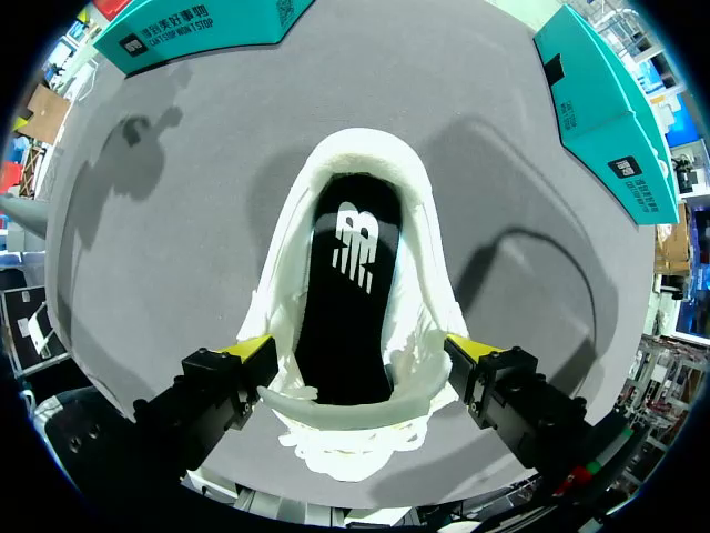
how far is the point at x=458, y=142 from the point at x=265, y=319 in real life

227 millimetres.

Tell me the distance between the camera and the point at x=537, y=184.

210 millimetres.

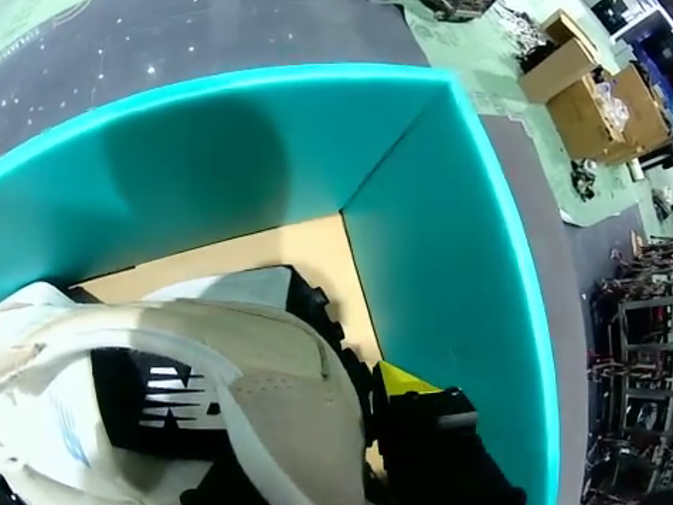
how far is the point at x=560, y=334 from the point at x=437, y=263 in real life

272 millimetres.

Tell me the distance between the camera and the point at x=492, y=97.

1398 millimetres.

